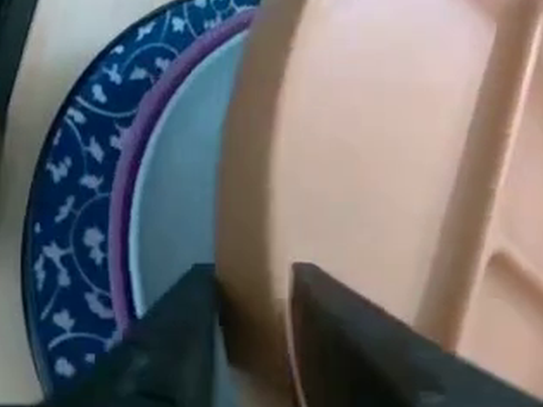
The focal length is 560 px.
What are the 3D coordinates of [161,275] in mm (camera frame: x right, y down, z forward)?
(-31, 20, 154)

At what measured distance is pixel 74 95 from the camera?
0.546ft

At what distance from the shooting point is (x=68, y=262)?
148mm

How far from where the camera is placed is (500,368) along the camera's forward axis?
15.6 cm

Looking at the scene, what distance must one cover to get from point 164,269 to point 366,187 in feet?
0.200

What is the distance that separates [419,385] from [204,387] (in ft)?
0.092

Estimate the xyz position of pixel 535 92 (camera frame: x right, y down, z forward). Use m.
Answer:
(0.080, -0.034, 0.180)

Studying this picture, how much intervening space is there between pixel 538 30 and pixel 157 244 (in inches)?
4.84

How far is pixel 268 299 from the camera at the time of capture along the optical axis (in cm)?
9.0

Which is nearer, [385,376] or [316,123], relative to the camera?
[385,376]

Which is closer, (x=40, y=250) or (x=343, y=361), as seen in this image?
(x=343, y=361)

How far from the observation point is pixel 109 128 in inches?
6.65

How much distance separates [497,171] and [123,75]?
11.3 centimetres

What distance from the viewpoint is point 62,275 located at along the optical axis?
5.78 inches

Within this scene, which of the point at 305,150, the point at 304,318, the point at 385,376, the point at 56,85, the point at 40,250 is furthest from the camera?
the point at 56,85

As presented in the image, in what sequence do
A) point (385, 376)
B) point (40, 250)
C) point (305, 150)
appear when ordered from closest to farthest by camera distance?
point (385, 376) < point (305, 150) < point (40, 250)

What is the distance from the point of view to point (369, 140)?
0.431 ft

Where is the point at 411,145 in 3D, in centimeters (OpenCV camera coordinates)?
(3.3, -1.4, 14.0)

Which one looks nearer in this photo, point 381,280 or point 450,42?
point 381,280

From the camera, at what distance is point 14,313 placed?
0.561 feet

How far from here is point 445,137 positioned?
0.149 m

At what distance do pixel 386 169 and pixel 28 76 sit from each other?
13.9 centimetres

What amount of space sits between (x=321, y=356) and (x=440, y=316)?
2.33 inches
